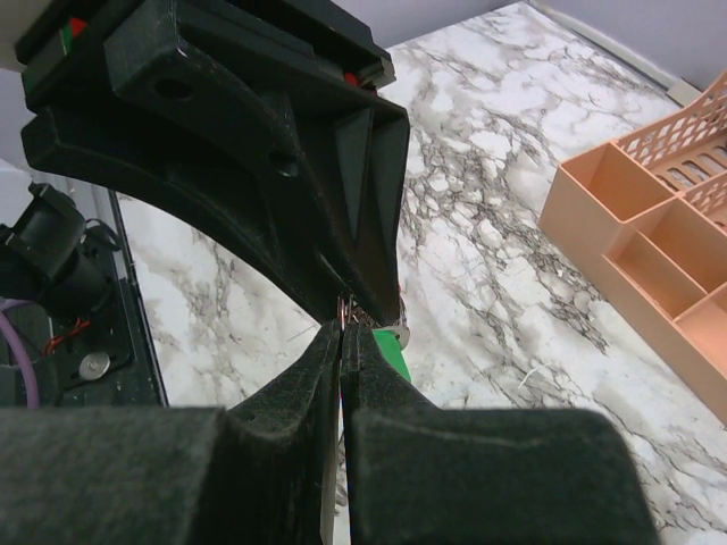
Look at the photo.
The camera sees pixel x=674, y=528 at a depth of 32.8 centimeters.
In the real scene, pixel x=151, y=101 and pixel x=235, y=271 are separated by 40.5 centimeters, point to point.
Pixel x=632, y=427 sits 36.8 centimeters from the camera.
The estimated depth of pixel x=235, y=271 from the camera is 48.8 centimeters.
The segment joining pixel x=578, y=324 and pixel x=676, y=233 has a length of 11.7 centimeters.
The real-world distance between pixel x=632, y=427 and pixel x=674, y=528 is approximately 7.3 centimeters.
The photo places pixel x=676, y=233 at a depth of 39.8 centimeters.
